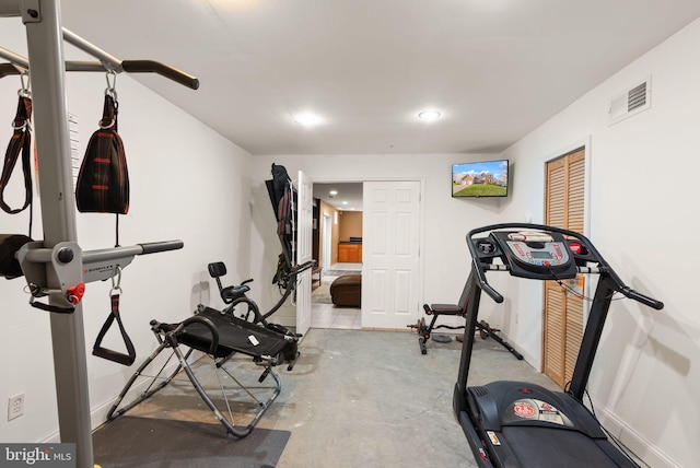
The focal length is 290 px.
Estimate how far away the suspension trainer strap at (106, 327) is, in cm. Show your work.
Endpoints: (119, 294), (99, 357)
Real size: about 32.0 cm
Size in the image = sqrt((119 - 99)^2 + (357 - 294)^2) = 66 px
Depth = focal length * real size / size in the image = 290 * 32.0 / 66 = 140.6 cm
